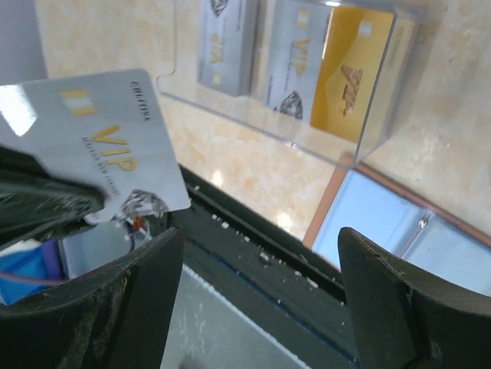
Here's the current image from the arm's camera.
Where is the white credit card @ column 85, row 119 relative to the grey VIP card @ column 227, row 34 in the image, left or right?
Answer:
left
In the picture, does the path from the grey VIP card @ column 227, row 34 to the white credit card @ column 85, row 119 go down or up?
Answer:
down
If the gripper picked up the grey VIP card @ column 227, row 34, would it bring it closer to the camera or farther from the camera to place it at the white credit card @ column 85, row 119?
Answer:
closer
